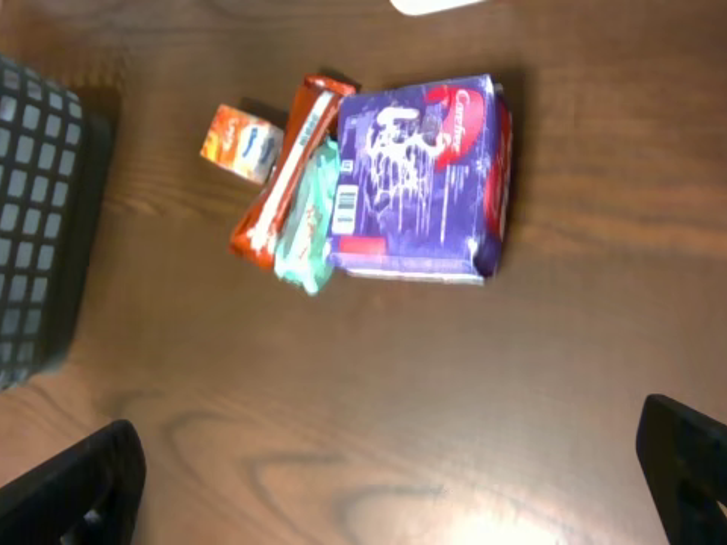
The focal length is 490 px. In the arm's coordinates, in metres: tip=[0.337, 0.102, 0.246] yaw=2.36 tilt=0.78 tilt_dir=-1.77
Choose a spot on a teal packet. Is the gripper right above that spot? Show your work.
Teal packet: at (305, 270)
Spot straight below the gripper: (567, 394)
Offset right in the picture ≈ -0.180 m
Offset up in the picture ≈ 0.090 m
Picture right, in the arm's axes = (cos(yaw), sin(yaw)) = (cos(2.36), sin(2.36)) = (-0.710, 0.704)
Picture up, in the arm's axes = (-sin(yaw), cos(yaw)) = (-0.704, -0.710)
Move = offset right * picture right + offset up * picture up = -0.180 * (-0.710, 0.704) + 0.090 * (-0.704, -0.710) = (0.064, -0.191) m
New position = tip + move = (0.337, 0.102) + (0.064, -0.191) = (0.401, -0.089) m
Distance to move = sqrt(0.064^2 + (-0.191)^2) = 0.201 m
Lined up (within 0.02 m)? 0.201 >= 0.02, so no
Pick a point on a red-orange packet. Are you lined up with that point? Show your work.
Red-orange packet: at (321, 93)
Spot straight below the gripper: (567, 394)
Offset right in the picture ≈ -0.179 m
Offset up in the picture ≈ 0.249 m
Picture right, in the arm's axes = (cos(yaw), sin(yaw)) = (cos(2.36), sin(2.36)) = (-0.710, 0.704)
Picture up, in the arm's axes = (-sin(yaw), cos(yaw)) = (-0.704, -0.710)
Move = offset right * picture right + offset up * picture up = -0.179 * (-0.710, 0.704) + 0.249 * (-0.704, -0.710) = (-0.048, -0.303) m
New position = tip + move = (0.337, 0.102) + (-0.048, -0.303) = (0.289, -0.201) m
Distance to move = sqrt((-0.048)^2 + (-0.303)^2) = 0.307 m
Lined up (within 0.02 m)? 0.307 >= 0.02, so no
